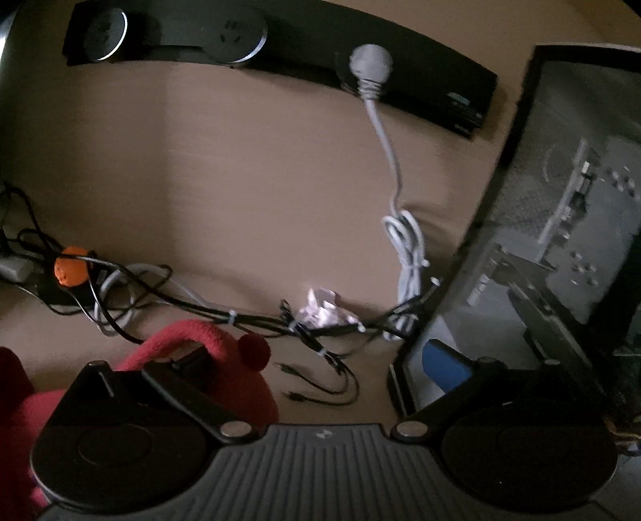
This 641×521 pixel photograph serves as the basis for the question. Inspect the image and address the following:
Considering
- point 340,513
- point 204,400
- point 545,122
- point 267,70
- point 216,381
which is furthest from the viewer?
point 267,70

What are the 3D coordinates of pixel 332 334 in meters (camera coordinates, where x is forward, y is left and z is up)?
(0.353, -0.003, -0.075)

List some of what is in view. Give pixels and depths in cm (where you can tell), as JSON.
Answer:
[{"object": "orange ball", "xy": [70, 266]}, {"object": "dark monitor", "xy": [560, 223]}, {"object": "black power strip", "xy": [305, 53], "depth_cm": 20.3}, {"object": "small red pompom", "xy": [252, 349]}]

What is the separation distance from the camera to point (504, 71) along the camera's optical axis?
21.6 cm

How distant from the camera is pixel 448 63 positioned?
21.0 cm

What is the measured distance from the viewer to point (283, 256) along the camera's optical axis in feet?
1.125

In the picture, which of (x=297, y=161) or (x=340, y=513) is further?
(x=297, y=161)

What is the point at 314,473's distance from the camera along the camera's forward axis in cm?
4.4

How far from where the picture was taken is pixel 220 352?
0.112m

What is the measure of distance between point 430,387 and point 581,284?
0.191m

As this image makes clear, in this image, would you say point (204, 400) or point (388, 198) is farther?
point (388, 198)

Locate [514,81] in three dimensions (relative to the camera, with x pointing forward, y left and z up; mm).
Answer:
(222, -196, 203)

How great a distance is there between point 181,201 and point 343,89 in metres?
0.207

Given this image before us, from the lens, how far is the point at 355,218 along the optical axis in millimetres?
323

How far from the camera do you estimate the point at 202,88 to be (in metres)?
0.229

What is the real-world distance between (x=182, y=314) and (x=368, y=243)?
0.247 metres

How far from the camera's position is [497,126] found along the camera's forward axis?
0.257 m

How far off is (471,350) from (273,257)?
23.8 cm
